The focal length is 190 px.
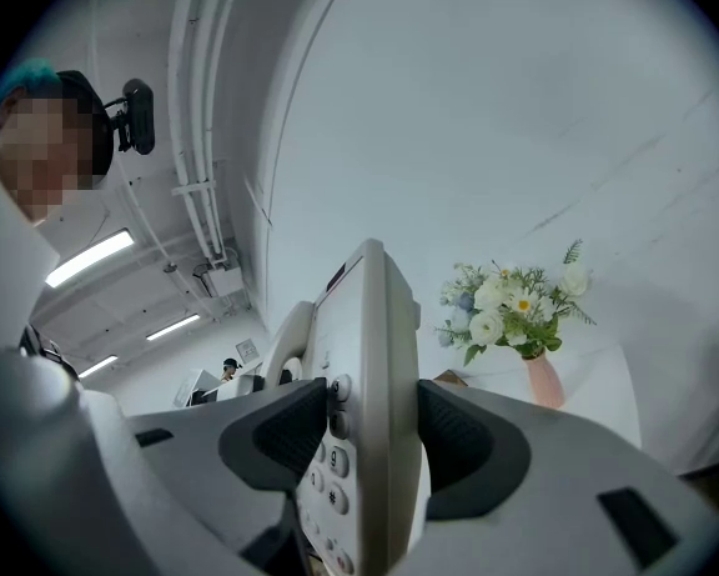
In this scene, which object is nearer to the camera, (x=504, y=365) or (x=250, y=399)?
(x=250, y=399)

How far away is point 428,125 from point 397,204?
219mm

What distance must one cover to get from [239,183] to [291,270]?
147.6cm

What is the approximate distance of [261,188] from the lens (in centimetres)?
132.3

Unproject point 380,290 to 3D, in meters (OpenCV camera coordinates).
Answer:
(0.011, 0.001, 0.097)

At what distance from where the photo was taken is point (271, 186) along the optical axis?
116.8 cm

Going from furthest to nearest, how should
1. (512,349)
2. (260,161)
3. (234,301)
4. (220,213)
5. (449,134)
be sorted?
1. (234,301)
2. (220,213)
3. (260,161)
4. (512,349)
5. (449,134)

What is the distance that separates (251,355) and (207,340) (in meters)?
1.221

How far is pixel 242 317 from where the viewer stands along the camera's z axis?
4.722 metres

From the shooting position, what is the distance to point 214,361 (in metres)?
3.938

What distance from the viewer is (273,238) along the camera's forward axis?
4.801 ft

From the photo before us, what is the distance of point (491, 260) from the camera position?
365 millimetres

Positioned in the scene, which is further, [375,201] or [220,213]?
[220,213]

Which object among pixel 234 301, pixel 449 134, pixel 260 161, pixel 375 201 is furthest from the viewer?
pixel 234 301

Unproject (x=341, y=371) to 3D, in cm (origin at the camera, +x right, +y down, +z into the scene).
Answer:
(-1.0, 4.4, 9.4)

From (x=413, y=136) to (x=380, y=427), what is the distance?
0.548 metres

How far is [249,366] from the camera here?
4.355 m

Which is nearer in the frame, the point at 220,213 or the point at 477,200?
the point at 477,200

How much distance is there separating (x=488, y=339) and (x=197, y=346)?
5.835 metres

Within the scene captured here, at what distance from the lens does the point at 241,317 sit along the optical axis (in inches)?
185.36

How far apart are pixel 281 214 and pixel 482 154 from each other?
118.7 cm

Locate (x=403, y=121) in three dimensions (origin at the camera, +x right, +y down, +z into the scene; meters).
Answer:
(0.107, -0.423, 0.380)

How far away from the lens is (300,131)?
27.90 inches
